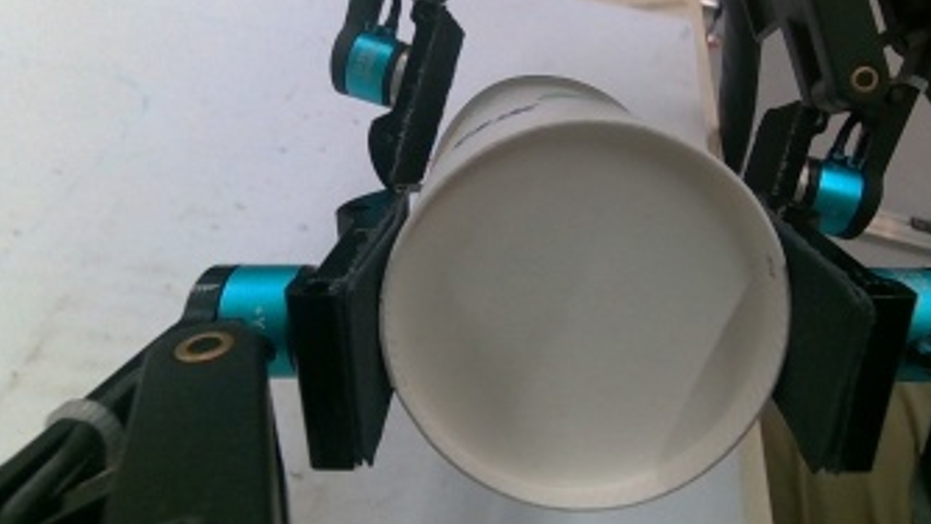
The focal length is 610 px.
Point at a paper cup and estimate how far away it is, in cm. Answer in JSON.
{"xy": [583, 305], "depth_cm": 8.3}
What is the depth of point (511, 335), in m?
0.084
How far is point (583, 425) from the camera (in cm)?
8.6
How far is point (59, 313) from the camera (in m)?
0.232
